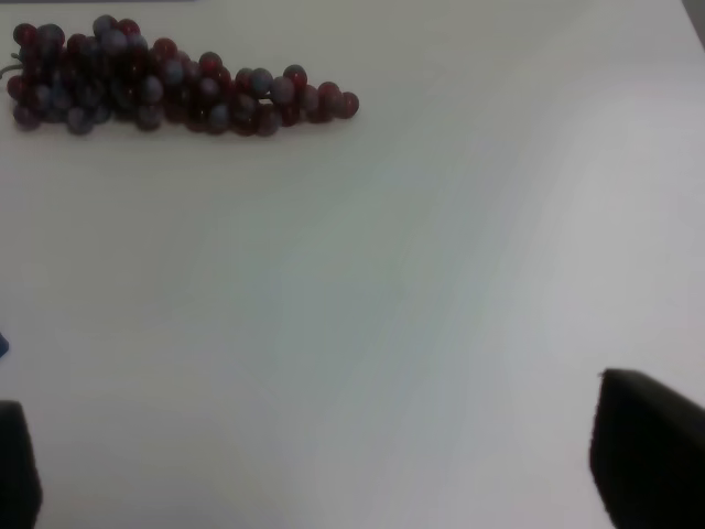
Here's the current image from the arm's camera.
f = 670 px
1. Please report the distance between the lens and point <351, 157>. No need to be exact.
21 inches, roughly.
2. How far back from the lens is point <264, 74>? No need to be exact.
Close to 21 inches.
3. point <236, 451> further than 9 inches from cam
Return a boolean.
True
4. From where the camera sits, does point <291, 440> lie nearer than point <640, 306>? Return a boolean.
True
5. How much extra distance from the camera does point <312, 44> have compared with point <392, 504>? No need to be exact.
By about 10 inches.
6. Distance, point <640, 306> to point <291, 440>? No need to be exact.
Estimated: 10 inches.
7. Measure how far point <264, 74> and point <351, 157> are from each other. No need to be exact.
Best guess: 4 inches.
